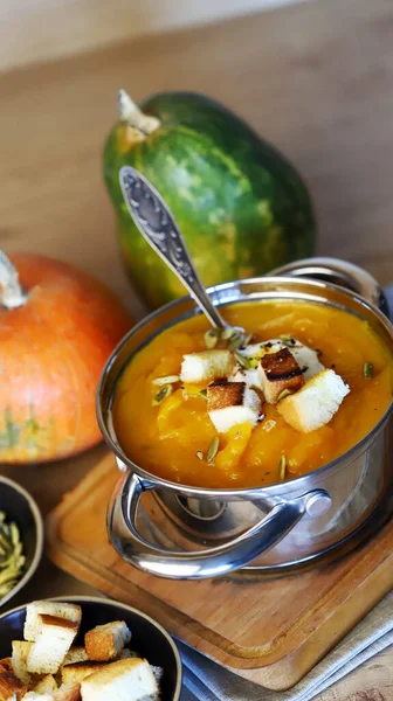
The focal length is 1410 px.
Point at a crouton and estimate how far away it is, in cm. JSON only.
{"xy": [314, 402], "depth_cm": 71.3}
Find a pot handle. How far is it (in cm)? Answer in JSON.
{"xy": [207, 556], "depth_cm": 69.2}
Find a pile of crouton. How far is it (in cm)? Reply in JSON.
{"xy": [266, 383], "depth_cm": 73.7}
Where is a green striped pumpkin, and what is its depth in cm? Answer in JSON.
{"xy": [207, 192], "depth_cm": 91.6}
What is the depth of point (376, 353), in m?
0.765
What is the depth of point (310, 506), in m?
0.705
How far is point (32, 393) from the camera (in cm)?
87.0
